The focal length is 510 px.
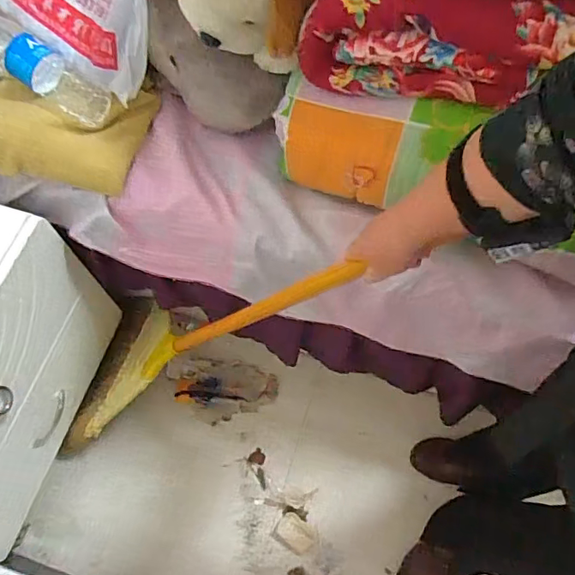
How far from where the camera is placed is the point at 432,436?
40.87 inches

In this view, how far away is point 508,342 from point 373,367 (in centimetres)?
32.3

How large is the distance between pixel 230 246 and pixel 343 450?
21.16 inches

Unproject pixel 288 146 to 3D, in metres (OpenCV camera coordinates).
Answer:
(0.001, -0.189, 0.694)

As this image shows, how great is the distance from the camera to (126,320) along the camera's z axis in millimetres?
1103

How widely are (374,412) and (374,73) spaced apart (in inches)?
28.14

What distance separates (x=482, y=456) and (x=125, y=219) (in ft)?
2.604

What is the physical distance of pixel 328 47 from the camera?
0.578m

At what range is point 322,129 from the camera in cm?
66.5

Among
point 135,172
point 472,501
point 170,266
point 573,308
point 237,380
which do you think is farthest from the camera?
point 237,380

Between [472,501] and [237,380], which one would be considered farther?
[237,380]

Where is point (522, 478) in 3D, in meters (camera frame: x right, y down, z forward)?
(0.439, 0.357, 0.932)

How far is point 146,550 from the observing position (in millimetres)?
973

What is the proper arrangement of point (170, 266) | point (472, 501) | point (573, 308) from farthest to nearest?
1. point (472, 501)
2. point (170, 266)
3. point (573, 308)

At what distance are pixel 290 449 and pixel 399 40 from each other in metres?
0.791

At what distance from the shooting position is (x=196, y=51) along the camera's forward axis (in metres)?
0.699

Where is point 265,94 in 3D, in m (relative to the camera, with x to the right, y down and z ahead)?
(-0.030, -0.255, 0.690)

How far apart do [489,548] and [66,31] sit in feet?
3.647

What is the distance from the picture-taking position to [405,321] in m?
0.781

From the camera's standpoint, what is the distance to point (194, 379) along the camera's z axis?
1.086 meters

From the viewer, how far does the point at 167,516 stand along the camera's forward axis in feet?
3.293

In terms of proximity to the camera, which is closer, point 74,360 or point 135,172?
point 135,172

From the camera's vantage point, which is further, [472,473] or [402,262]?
[472,473]
